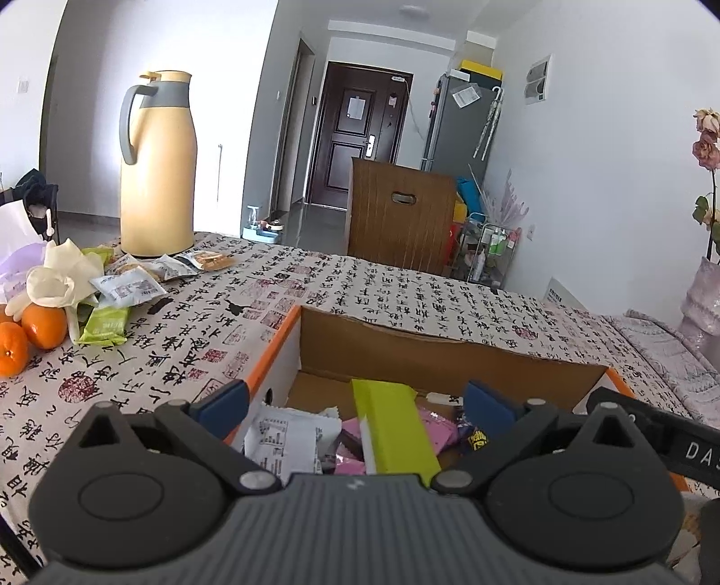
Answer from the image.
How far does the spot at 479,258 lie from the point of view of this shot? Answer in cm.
198cm
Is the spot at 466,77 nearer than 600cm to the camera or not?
yes
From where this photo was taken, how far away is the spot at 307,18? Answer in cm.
254cm
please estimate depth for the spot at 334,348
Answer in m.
0.30m
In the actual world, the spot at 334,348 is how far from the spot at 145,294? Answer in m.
0.23m
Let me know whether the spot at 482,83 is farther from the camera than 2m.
yes
